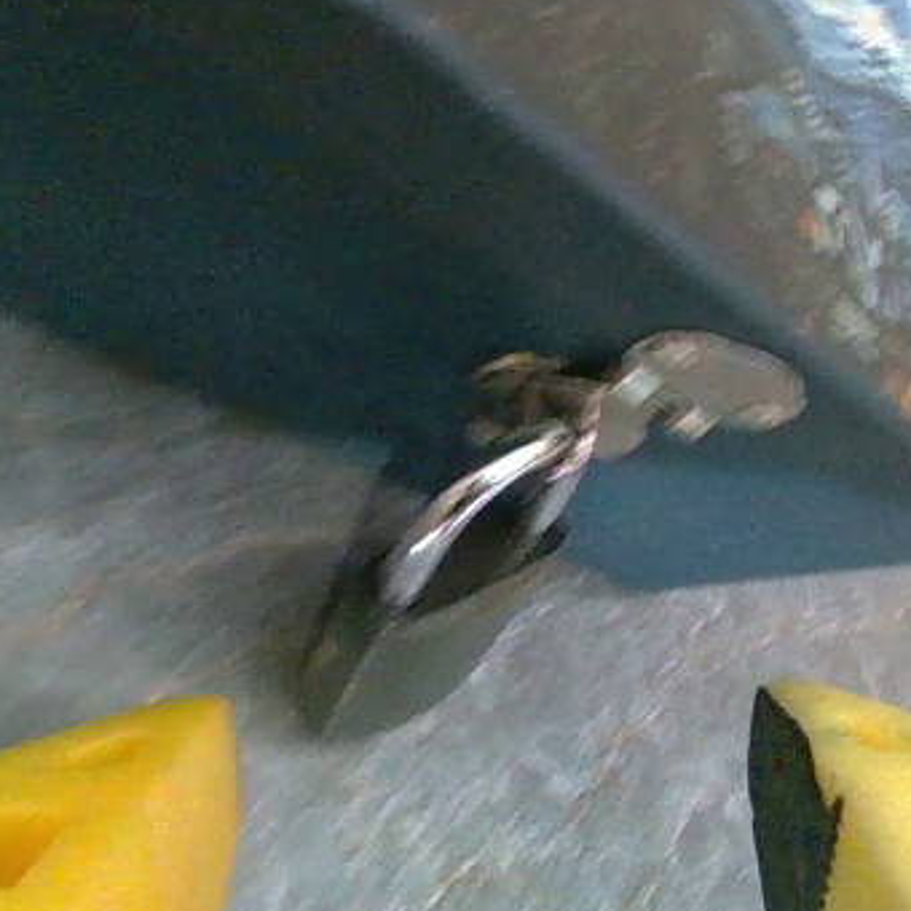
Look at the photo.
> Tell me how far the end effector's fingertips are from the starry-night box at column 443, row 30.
approx. 6.1 cm
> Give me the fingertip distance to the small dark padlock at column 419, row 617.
approx. 2.7 cm
